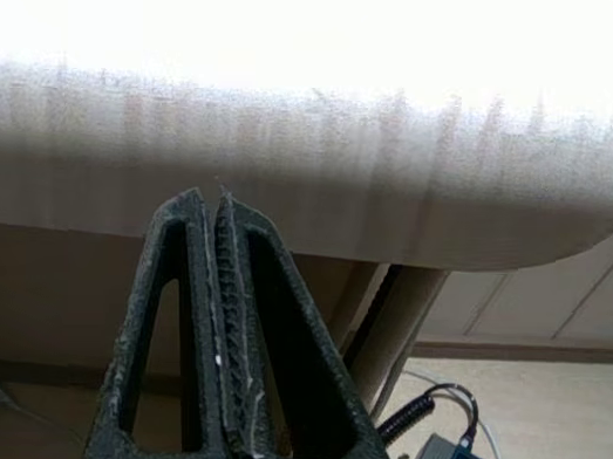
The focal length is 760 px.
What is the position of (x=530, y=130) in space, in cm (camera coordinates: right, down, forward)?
(7.3, -3.3, 27.6)

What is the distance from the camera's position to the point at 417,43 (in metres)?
0.27

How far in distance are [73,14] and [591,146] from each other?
18.2cm

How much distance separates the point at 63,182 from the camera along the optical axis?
26.5 cm

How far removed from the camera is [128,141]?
0.833 ft

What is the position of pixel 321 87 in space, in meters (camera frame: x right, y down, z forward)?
(0.004, -0.048, 0.262)

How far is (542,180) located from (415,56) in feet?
0.20

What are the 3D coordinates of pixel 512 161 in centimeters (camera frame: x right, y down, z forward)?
(6.7, -2.3, 27.8)

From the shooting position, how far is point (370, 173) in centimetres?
27.1

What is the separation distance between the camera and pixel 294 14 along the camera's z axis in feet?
0.89

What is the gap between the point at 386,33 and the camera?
27.3 centimetres

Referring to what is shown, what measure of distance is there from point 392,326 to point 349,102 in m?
0.21

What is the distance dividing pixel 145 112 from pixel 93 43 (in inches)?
1.17

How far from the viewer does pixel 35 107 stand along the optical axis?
247 mm

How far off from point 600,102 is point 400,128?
68 mm

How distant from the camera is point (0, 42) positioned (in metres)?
0.24

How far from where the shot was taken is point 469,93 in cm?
27.2

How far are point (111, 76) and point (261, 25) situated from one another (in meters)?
0.06
